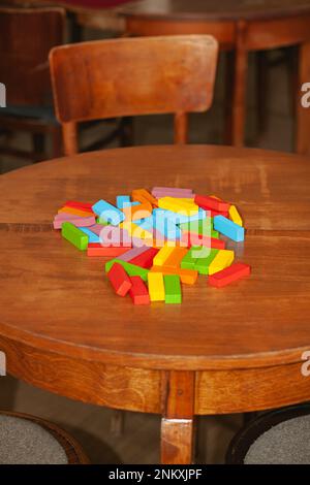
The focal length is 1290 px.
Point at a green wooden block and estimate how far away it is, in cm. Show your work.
Pixel: (128, 268)
Edge pixels: (105, 263), (147, 275)
Size in pixels = √((147 - 105)² + (275 - 263)²) = 44 px
Physical size ≈ 6.6 cm
Distance from the camera = focal length · physical size / size in pixels = 1290 · 6.6 / 44 = 193.5 cm
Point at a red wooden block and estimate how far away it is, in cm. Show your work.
Pixel: (229, 275)
Edge pixels: (209, 283), (250, 266)
Size in pixels = √((250 - 209)² + (283 - 266)²) = 44 px
Physical size ≈ 6.8 cm
Distance from the camera = focal length · physical size / size in pixels = 1290 · 6.8 / 44 = 199.4 cm
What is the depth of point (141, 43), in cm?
280.7
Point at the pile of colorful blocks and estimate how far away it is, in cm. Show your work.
Pixel: (157, 240)
Edge pixels: (54, 226), (248, 265)
Size in pixels = √((248 - 54)² + (265 - 226)²) = 198 px
Physical size ≈ 32.3 cm
Distance from the camera = focal length · physical size / size in pixels = 1290 · 32.3 / 198 = 210.4 cm
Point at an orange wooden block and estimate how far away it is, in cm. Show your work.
Pixel: (182, 273)
Edge pixels: (151, 267), (196, 278)
Size in pixels = √((196 - 151)² + (278 - 267)²) = 46 px
Physical size ≈ 7.2 cm
Distance from the camera = focal length · physical size / size in pixels = 1290 · 7.2 / 46 = 201.9 cm
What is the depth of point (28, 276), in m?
1.999
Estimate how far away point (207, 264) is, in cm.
200.4
